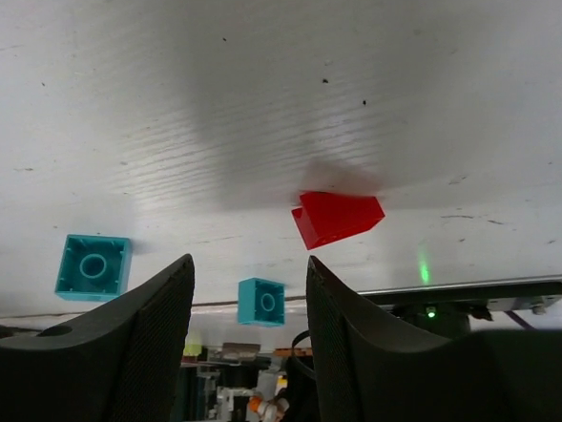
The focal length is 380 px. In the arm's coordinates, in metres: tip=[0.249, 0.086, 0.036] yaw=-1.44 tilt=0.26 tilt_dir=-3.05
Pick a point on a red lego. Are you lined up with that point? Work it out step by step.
Red lego: pixel (327, 217)
Where the gripper would land: (251, 201)
Offset right in the image ~ 0.031 m
Offset up in the image ~ 0.006 m (measured in the arm's xy plane; from this camera angle, the point appears below the landing spot)
Image right, in the arm's axes = (cos(yaw), sin(yaw)) = (cos(-1.44), sin(-1.44)) = (0.130, -0.991)
Image up, in the arm's axes = (-sin(yaw), cos(yaw)) = (0.991, 0.130)
Move = offset right * image right + offset up * image up = 0.031 * (0.130, -0.991) + 0.006 * (0.991, 0.130) = (0.010, -0.030) m
Target = tip + move = (0.249, 0.086) + (0.010, -0.030) = (0.259, 0.056) m
Length of the move = sqrt(0.010**2 + (-0.030)**2) = 0.032 m
Lined up (within 0.02 m)? 0.032 >= 0.02, so no
